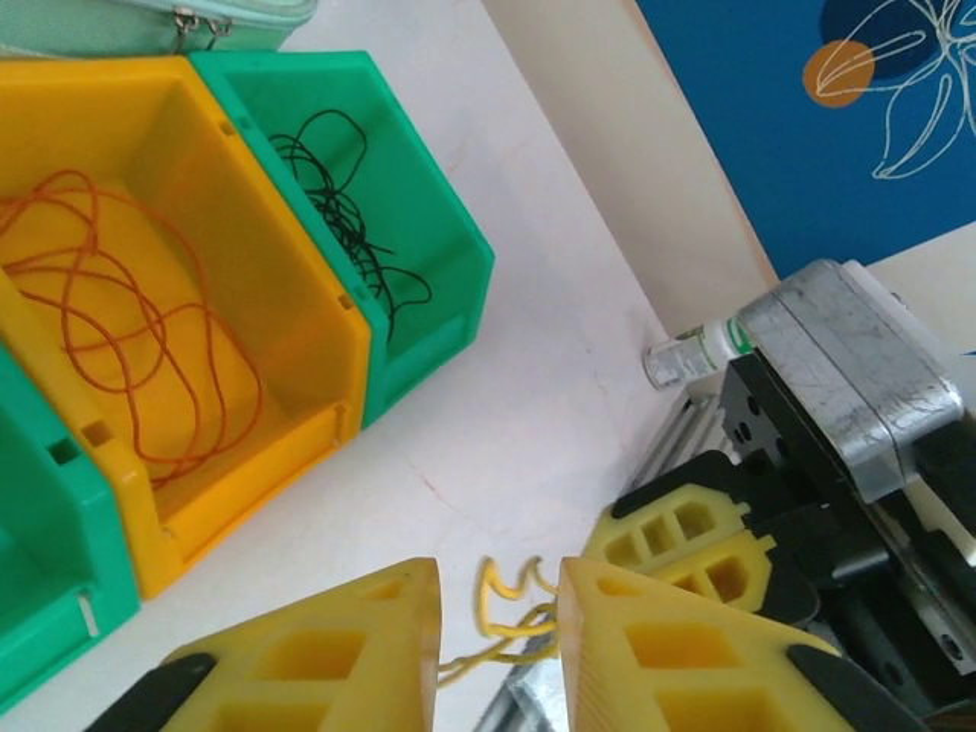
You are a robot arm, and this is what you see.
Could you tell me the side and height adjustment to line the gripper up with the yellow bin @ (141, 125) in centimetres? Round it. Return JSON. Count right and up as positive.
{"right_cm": -15, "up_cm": 5}
